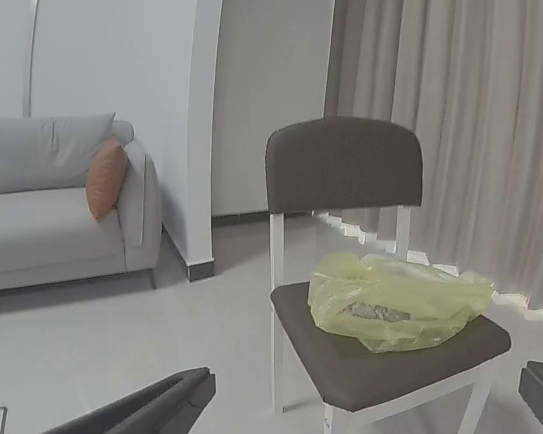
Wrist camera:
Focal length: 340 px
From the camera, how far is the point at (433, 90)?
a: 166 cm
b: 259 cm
a
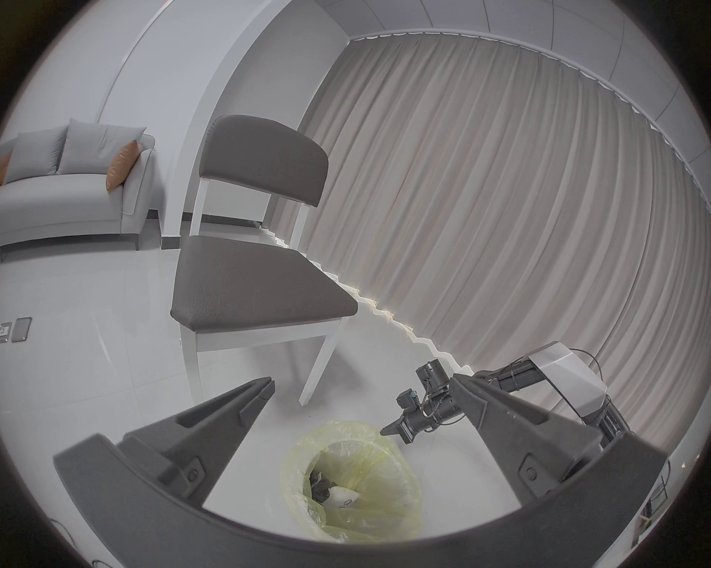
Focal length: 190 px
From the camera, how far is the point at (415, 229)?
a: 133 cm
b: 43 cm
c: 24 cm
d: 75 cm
a
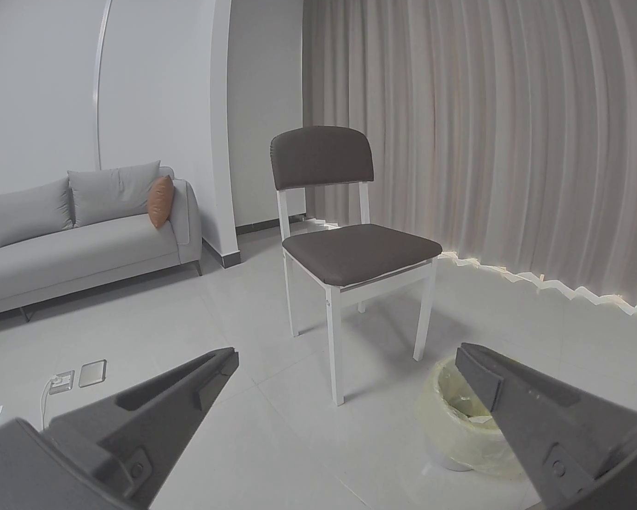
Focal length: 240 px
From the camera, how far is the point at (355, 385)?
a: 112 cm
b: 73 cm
b
